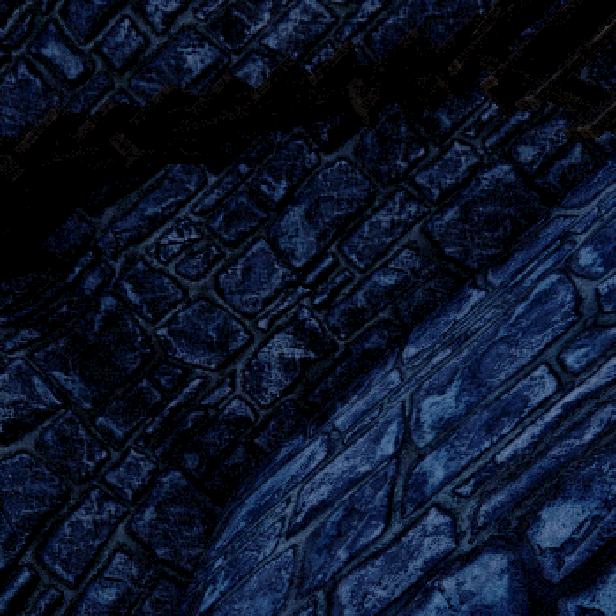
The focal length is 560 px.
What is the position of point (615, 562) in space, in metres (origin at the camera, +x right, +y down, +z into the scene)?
(1.04, 0.85, 1.85)

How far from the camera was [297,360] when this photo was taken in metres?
6.05

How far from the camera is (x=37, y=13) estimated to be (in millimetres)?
5478

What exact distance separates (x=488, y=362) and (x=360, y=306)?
7.14 ft

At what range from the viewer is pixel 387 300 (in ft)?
18.9

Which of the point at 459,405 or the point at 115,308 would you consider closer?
the point at 459,405

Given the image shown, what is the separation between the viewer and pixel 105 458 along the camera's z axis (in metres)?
5.43

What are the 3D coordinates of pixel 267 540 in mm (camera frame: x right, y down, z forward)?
(-277, 1761, 4481)

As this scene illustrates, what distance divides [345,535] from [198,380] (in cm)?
310

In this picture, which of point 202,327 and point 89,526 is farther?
point 202,327

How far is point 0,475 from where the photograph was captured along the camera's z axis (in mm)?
4541

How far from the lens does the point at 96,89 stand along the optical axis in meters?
5.59

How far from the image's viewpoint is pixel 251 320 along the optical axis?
6.00 metres

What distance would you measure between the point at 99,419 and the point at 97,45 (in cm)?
355

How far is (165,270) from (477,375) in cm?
350

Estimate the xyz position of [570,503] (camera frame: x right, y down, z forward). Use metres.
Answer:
(1.06, 0.78, 2.20)

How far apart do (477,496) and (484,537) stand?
0.93 ft

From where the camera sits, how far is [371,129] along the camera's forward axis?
5169 mm

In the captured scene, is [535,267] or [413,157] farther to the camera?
[413,157]

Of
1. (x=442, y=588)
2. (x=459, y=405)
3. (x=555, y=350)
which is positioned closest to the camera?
(x=442, y=588)

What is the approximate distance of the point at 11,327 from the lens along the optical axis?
18.8 ft

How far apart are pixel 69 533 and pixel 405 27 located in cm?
512

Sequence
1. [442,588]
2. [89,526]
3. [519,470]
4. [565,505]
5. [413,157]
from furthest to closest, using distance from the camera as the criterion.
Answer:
1. [413,157]
2. [89,526]
3. [519,470]
4. [442,588]
5. [565,505]
